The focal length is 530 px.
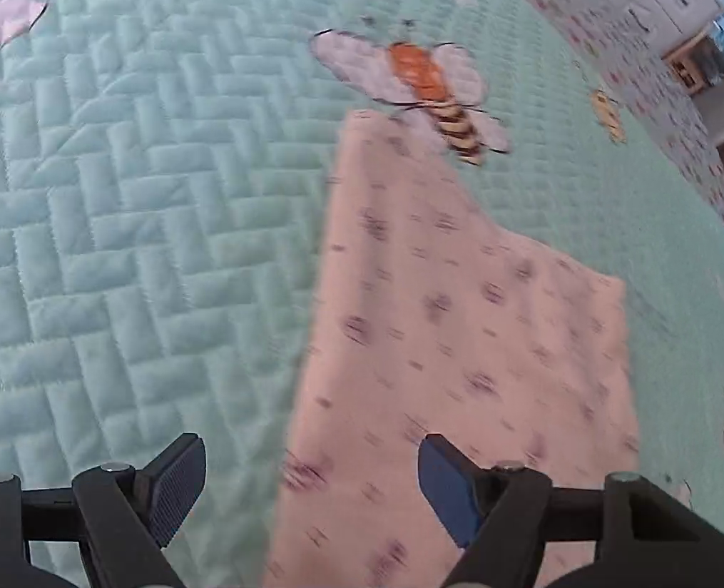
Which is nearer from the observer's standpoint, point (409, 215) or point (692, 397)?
point (409, 215)

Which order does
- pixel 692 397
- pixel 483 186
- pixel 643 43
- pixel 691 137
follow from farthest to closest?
pixel 643 43, pixel 691 137, pixel 692 397, pixel 483 186

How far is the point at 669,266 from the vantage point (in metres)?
0.521

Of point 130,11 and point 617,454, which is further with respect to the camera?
point 617,454

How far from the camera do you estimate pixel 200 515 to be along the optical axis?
0.526 ft

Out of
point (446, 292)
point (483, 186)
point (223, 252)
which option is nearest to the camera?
point (223, 252)

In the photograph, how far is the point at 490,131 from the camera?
0.376 m

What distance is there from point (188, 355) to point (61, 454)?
2.30 inches

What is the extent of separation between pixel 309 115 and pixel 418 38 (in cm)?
16.9

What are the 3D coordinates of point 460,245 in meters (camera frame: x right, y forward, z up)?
(0.051, 0.270, 0.025)

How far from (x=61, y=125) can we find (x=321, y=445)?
163mm

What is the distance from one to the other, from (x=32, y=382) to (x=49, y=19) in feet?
0.574

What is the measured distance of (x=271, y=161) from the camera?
240 millimetres

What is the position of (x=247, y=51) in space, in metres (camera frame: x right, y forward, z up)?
(-0.059, 0.263, 0.132)

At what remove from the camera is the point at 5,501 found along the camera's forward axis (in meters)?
0.071

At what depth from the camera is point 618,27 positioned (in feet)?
3.313

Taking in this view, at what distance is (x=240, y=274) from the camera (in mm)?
208

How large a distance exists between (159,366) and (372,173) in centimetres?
14.4

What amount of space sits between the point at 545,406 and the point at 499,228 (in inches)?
4.27

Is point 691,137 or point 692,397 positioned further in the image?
point 691,137

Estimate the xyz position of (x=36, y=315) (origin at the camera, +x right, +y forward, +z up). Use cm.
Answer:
(-10.7, 15.3, -0.6)

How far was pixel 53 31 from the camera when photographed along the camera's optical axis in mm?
196

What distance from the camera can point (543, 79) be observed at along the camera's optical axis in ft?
1.660
